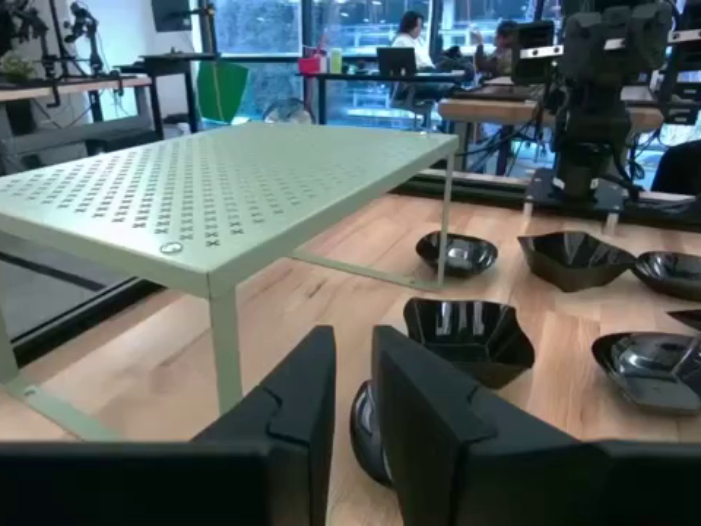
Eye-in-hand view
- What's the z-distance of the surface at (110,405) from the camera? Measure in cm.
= 32
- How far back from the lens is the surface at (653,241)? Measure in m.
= 0.62
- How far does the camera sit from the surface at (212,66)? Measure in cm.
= 481
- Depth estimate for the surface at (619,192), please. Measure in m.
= 0.70
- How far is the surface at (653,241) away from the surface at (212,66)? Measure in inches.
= 197
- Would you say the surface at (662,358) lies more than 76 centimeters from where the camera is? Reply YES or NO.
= NO
